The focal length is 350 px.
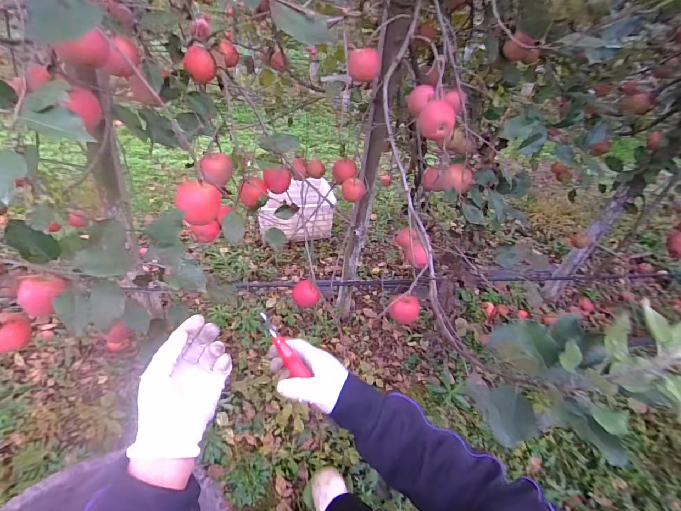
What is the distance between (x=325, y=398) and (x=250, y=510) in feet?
3.741

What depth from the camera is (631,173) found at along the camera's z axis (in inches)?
49.37

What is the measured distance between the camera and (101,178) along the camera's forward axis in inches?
49.06

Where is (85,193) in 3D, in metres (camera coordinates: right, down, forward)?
(-0.902, -0.219, 1.231)

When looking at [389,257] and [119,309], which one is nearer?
[119,309]

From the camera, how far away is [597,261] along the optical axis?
7.095 feet

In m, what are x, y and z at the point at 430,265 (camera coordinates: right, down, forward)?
(0.196, 0.022, 0.761)

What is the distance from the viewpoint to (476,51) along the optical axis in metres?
1.006

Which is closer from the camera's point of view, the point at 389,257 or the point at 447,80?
the point at 447,80

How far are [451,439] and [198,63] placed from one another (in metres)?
0.924

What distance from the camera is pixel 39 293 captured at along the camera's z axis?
0.625 meters

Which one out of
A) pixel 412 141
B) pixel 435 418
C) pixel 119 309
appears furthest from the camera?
pixel 435 418

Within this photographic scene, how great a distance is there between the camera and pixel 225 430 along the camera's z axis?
1.330 m

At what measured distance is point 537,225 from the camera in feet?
8.347

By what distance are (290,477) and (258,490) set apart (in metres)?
0.119

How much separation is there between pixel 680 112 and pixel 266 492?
77.41 inches

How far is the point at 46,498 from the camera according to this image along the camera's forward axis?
0.476 meters

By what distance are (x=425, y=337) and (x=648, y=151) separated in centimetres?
115.2

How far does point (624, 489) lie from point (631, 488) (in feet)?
0.125

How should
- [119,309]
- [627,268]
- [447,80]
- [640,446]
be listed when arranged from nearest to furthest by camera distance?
[119,309] < [447,80] < [640,446] < [627,268]

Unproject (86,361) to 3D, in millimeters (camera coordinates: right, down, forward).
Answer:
(-1153, 480, 1579)

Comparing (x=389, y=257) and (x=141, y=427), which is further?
(x=389, y=257)

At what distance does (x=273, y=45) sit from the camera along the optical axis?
3.936ft
